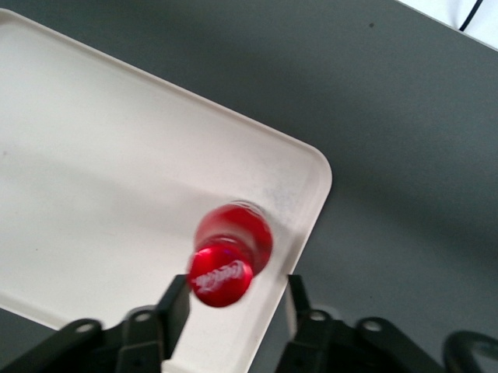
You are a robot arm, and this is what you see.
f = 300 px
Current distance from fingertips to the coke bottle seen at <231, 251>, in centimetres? 2.2 cm
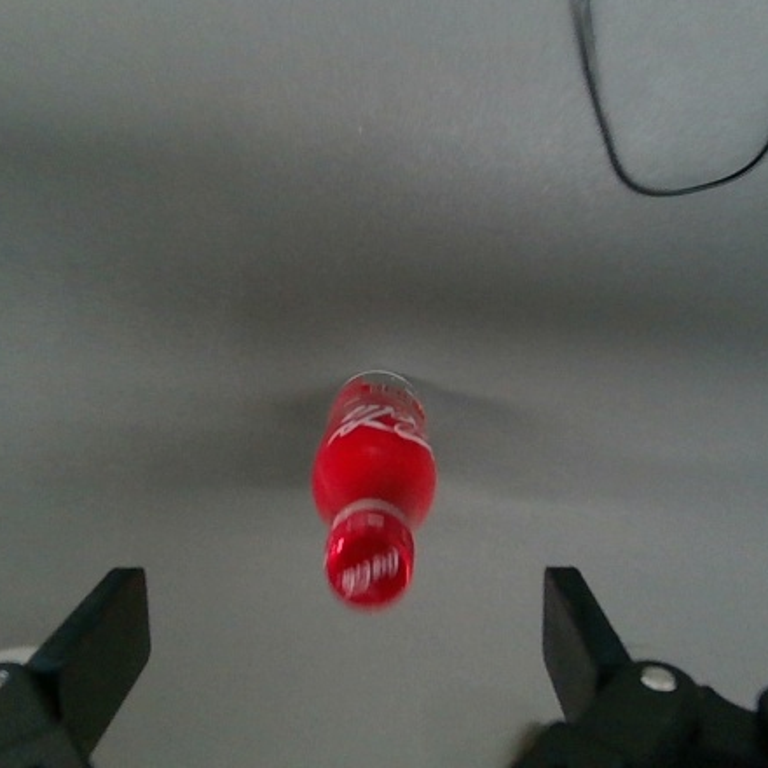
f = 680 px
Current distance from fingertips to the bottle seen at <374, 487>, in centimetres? 9.1 cm
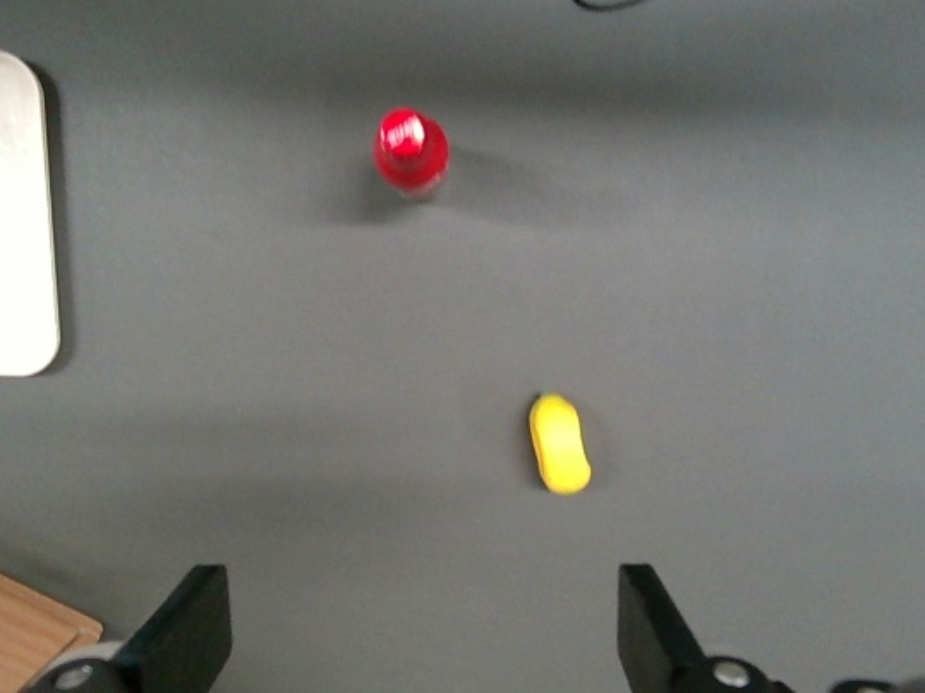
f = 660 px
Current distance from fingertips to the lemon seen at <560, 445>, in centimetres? 39.7 cm
